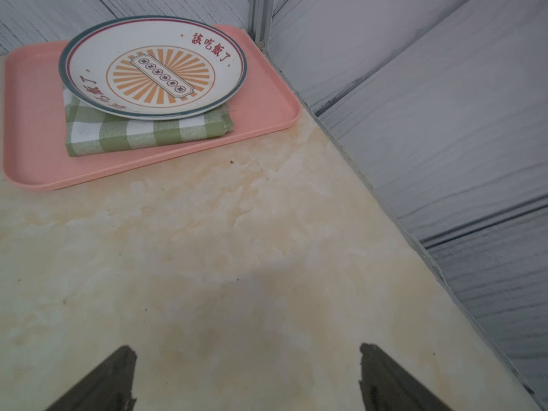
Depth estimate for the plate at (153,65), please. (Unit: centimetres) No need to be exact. 26 cm
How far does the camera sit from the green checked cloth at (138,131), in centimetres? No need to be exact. 21 cm
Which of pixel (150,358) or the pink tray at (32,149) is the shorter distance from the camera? Pixel (150,358)
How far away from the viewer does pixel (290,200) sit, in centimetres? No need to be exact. 23 cm
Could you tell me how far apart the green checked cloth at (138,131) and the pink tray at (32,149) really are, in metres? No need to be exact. 0.11 m
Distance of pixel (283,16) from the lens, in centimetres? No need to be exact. 39 cm
